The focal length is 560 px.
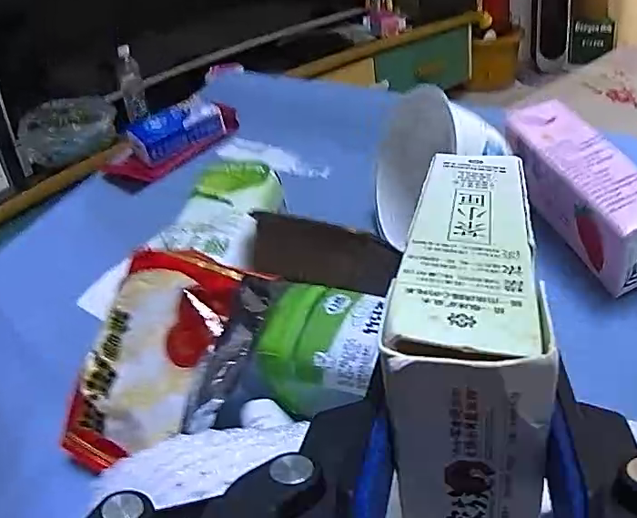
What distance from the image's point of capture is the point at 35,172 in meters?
1.43

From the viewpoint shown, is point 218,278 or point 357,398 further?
point 218,278

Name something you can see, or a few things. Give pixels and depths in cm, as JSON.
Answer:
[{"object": "pale green carton", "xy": [469, 351], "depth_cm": 8.5}, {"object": "pink strawberry carton", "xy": [596, 210], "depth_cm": 25.0}]

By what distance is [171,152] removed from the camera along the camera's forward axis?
1.497ft

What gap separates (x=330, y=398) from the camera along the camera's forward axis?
212mm

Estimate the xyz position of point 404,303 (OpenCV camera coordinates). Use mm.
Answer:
(15, 8, 97)

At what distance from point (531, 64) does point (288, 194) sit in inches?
90.25

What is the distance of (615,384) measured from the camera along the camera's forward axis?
8.79 inches

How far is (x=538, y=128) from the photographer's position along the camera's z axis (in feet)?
1.01

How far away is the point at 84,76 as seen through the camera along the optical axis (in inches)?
61.18

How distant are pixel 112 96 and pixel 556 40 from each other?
188.1cm

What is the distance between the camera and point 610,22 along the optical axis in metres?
2.33

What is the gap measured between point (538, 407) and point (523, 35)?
2588 mm

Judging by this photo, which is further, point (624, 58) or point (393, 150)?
point (624, 58)

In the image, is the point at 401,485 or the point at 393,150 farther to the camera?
the point at 393,150

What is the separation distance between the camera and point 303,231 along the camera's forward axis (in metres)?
0.25

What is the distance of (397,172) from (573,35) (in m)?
2.45

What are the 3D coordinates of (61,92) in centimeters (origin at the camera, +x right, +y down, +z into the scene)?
(-81.2, -47.5, 152.8)
